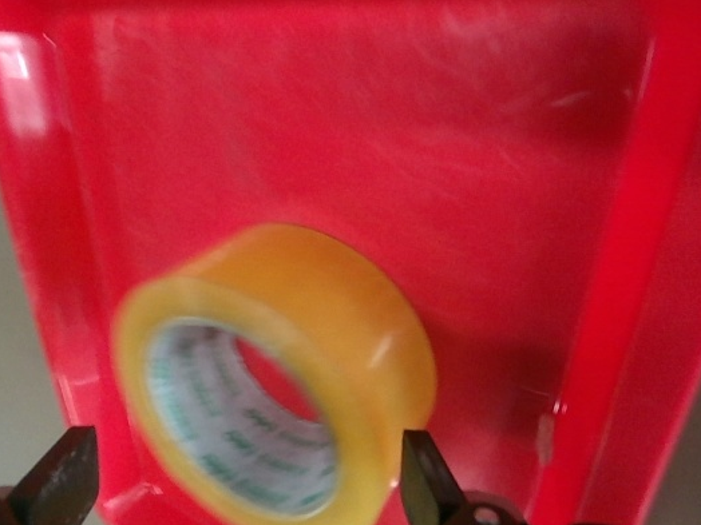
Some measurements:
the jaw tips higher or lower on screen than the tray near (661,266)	lower
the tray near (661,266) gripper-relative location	right by 9.7 cm / up by 6.2 cm / back by 3.9 cm
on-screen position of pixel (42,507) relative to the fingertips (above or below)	below
